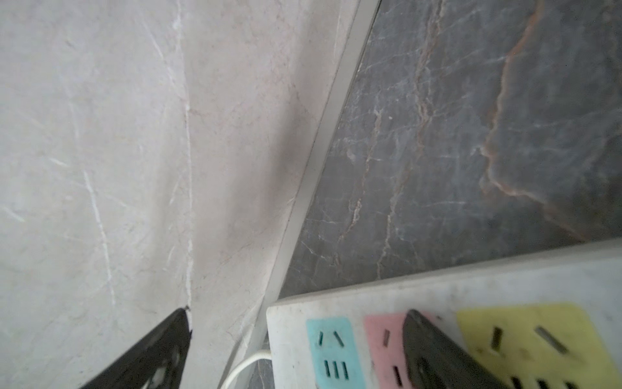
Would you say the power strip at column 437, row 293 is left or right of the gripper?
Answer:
Right.
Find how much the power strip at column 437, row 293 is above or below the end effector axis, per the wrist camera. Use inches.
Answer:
Up 0.5 in.
